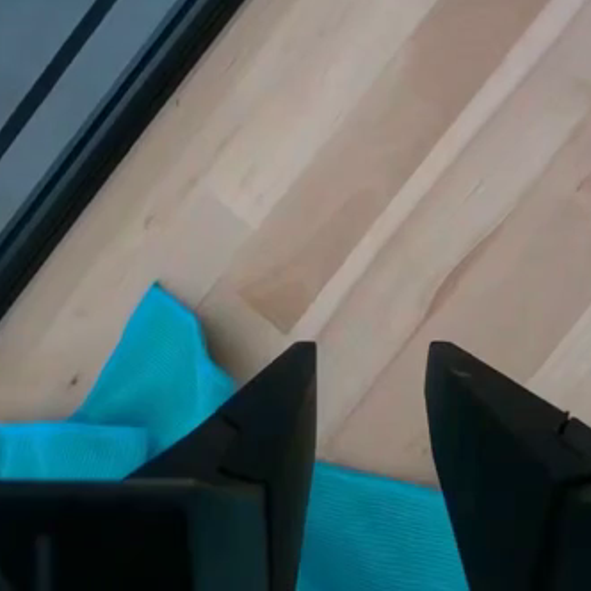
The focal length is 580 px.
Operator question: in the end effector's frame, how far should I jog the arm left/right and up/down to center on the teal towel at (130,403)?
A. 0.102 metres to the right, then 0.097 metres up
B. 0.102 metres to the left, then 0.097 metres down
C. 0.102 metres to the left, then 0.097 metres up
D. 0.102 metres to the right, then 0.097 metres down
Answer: B
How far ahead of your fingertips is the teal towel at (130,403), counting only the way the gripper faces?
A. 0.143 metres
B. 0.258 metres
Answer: A
